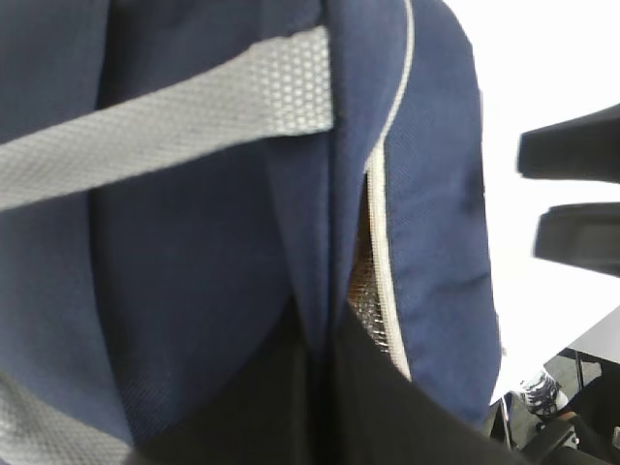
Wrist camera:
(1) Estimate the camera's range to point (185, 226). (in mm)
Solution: 120 mm.
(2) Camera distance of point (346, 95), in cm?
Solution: 9.5 cm.
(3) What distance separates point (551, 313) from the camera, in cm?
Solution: 57.8 cm.
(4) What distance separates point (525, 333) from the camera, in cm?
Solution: 55.2 cm.
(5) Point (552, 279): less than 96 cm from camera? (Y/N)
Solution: Y.
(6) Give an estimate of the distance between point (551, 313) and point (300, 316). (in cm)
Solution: 56.8 cm.
